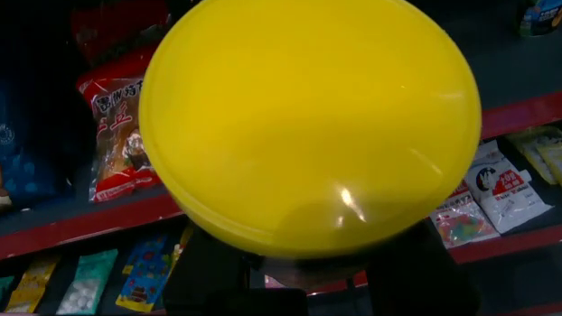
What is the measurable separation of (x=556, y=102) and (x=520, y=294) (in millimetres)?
832

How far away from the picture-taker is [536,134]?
811 millimetres

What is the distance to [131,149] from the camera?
486 millimetres

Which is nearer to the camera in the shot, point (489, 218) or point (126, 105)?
point (126, 105)

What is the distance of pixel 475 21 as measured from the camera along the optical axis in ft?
1.916

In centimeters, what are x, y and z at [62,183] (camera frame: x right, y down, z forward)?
(-42.2, 5.0, 56.4)

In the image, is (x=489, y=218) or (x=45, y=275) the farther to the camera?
(x=45, y=275)

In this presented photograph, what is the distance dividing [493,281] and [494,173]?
0.458 m

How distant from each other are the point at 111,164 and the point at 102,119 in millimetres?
95

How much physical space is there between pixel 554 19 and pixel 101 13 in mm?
796

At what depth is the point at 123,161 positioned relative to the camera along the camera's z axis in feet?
1.606

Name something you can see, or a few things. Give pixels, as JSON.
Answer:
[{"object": "yellow-lidded can", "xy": [306, 122]}]

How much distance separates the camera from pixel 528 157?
77.6 cm

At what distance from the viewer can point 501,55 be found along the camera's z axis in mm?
489

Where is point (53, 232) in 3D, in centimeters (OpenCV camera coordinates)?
(-39.2, 12.9, 50.1)

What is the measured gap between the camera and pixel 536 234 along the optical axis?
2.228 feet

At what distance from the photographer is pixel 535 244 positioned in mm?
684
